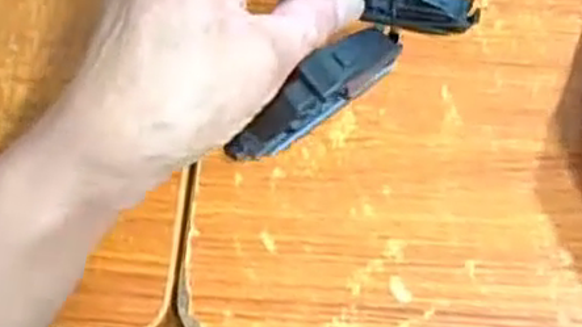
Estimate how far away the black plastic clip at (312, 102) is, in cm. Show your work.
Edges: (228, 156), (396, 33)
Real span ≈ 8.2 cm
Apparent span = √((396 - 228)² + (156 - 33)²) = 208 px
Focal length ≈ 880 px
Distance = focal length × real span / apparent span = 880 × 8.2 / 208 = 34.7 cm
